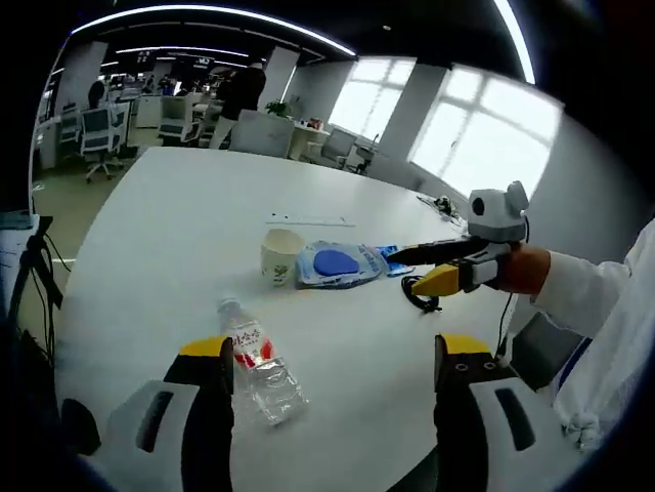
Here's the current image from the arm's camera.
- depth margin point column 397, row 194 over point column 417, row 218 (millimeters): 299
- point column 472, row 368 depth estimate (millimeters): 67
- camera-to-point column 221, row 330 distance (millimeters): 249
